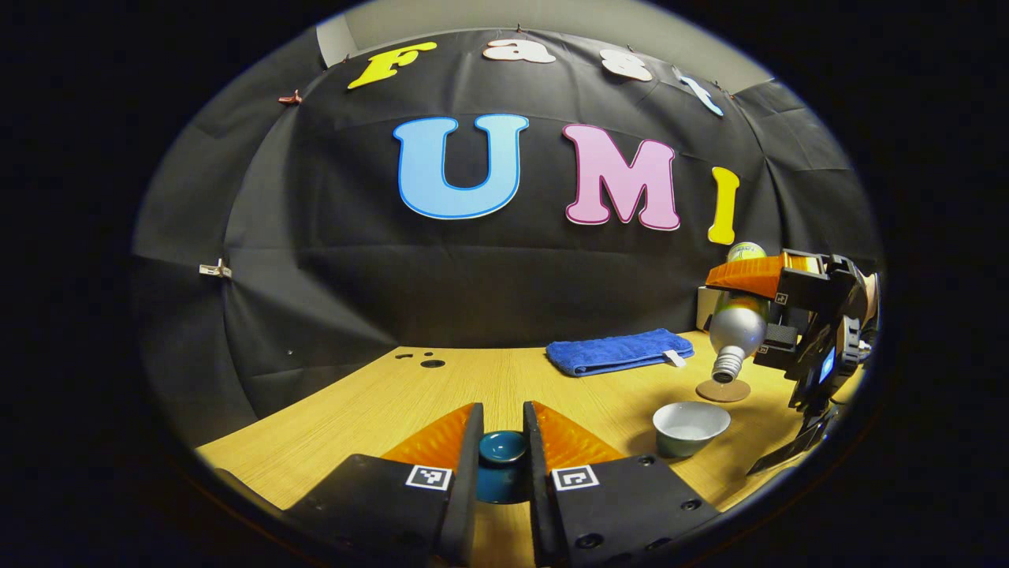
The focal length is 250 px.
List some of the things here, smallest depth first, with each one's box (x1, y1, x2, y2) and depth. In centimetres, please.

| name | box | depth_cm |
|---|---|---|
| blue towel | [546, 329, 694, 376] | 47.3 |
| blue letter | [393, 114, 529, 219] | 52.0 |
| pink letter | [562, 124, 679, 230] | 53.9 |

